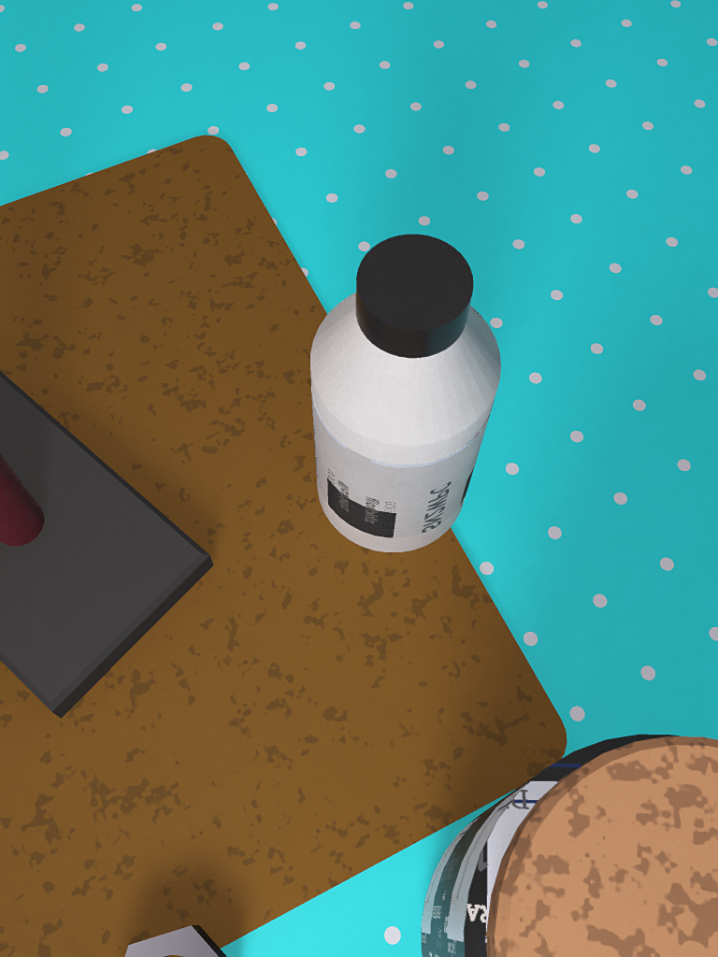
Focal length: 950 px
estimated depth of the bottle at 401,395: 10 inches
estimated depth of pixel 539,834: 7 inches
estimated depth of pixel 158,226: 16 inches
estimated depth of pixel 486,822: 9 inches
estimated depth of pixel 20,554: 13 inches
estimated depth of pixel 133,569: 13 inches
dist the bottle at 401,395 to pixel 670,824: 5 inches
pixel 670,824-pixel 233,44 closer to camera: Pixel 670,824
